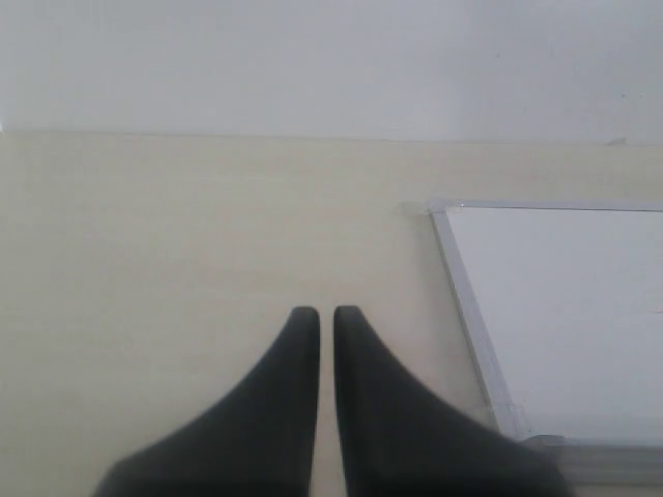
(1) For this photo, is the point at 524,256 or the point at 196,153 closer to the camera?
Solution: point at 524,256
(2) Do you think the whiteboard at 559,301 or the point at 375,226 is closer to the camera?
Solution: whiteboard at 559,301
(3) How far would I have to move to get from the point at 166,250 to the whiteboard at 559,301 in a straight line, in millimetres?
Solution: 334
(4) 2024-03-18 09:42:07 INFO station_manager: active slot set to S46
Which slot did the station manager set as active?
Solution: S46
(5) Need the closer of the point at 413,149 and the point at 269,215 to the camera.
Solution: point at 269,215
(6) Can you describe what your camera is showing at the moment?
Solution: I see a pale, wood-toned surface with a plain whitish area beyond it at the top. A white panel with a grey frame is on the right, partly out of view. Two dark gripper fingers reach up from the bottom of the picture.
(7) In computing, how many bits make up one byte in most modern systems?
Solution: Eight bits
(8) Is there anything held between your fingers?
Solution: No, there is nothing between my fingers.
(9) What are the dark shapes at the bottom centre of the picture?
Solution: My gripper's fingers
